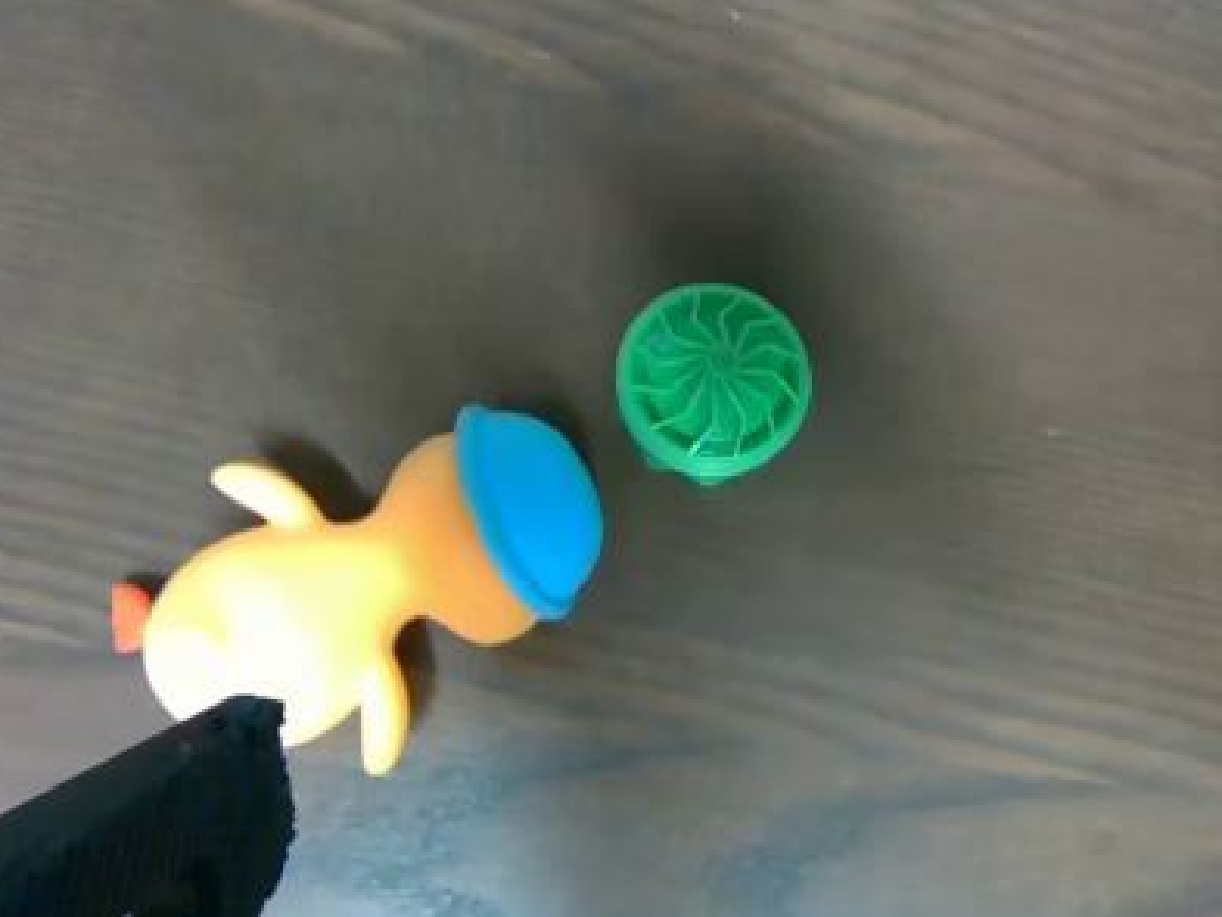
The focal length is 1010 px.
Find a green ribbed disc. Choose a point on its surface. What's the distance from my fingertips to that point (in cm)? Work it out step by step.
Where the fingertips would meet: pixel (745, 754), depth ≈ 9.5 cm
Green ribbed disc: pixel (713, 377), depth ≈ 26.3 cm
Ahead = object depth − fingertip depth = 26.3 − 9.5 = 16.8 cm
Right of the fingertips ≈ -1.0 cm
Down from the fingertips ≈ -3.9 cm
Straight-line distance = √(ahead² + right² + down²) = √(16.8² + (-1.0)² + (-3.9)²) = 17.3 cm
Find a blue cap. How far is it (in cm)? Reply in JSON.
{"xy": [533, 511], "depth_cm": 23.0}
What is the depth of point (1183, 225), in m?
0.334
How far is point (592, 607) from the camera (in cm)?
26.9
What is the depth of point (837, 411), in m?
0.296
